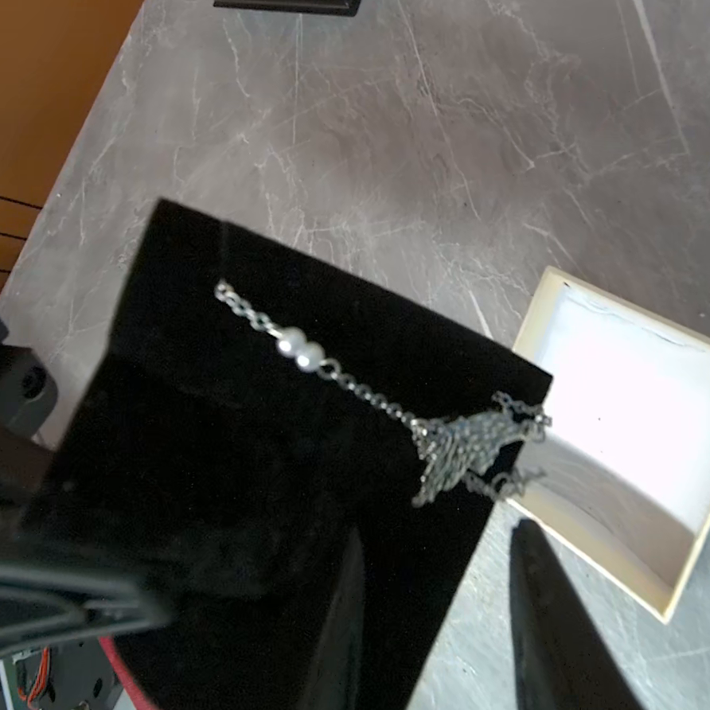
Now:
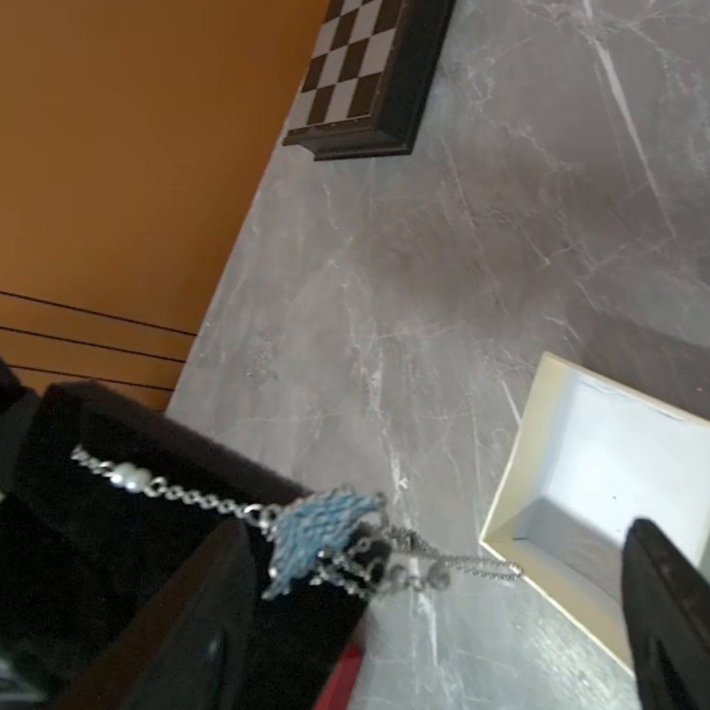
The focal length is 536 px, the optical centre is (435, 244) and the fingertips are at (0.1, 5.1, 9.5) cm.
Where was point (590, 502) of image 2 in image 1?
[571, 427]
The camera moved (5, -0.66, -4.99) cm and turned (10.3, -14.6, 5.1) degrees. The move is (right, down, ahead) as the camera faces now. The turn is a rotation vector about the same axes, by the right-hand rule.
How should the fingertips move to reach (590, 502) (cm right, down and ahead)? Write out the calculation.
Same point in image 1: (571, 427)
Lens distortion: small
Without the rotation = (571, 427) rotated by (-10.3, 14.6, -5.1) degrees = (776, 550)
Parallax in x = 776 - 590 = 186 px
Pixels from centre = 776 - 435 = 341 px
Depth = (focal length * move right - pixels from centre * move ahead) / parallax = (536 * 5 - 341 * (-4.99)) / 186 = (2680 - (-1701.59)) / 186 = 4381.59 / 186 = 23.6 cm
Right of the camera: about 6.8 cm
Down from the camera: about 10.6 cm
Offset = (right, down, depth) - fingertips = (6.8, 10.6, 23.6) - (0.1, 5.1, 9.5) = (6.7, 5.5, 14.1) cm
Is that point where the fingertips would close? no
